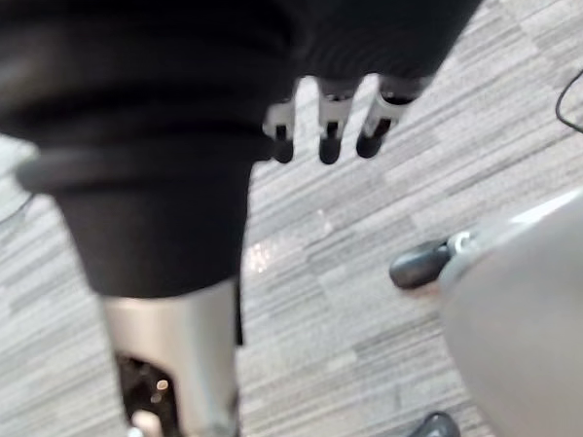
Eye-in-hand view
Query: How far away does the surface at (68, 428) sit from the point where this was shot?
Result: about 65.5 cm
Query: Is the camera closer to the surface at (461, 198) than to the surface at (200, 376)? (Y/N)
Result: N
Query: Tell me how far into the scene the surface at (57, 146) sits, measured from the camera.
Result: about 9.6 cm
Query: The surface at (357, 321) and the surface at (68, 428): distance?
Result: about 72.7 cm
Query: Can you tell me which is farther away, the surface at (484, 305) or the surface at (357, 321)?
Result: the surface at (357, 321)
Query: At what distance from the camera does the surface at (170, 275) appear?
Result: about 12.5 cm
